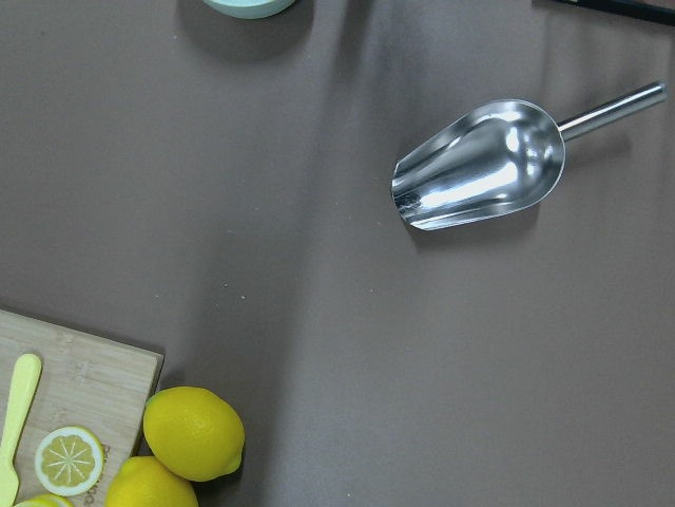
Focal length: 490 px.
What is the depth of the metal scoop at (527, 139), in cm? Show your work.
Physical span: about 8.8 cm
Edge pixels: (509, 99), (550, 192)
Span in pixels = sqrt((550 - 509)^2 + (192 - 99)^2) = 102 px
Depth = focal length * physical span / span in pixels = 490 * 8.8 / 102 = 42.3 cm
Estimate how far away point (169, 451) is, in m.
0.383
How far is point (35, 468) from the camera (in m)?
0.417
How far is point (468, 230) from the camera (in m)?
0.451
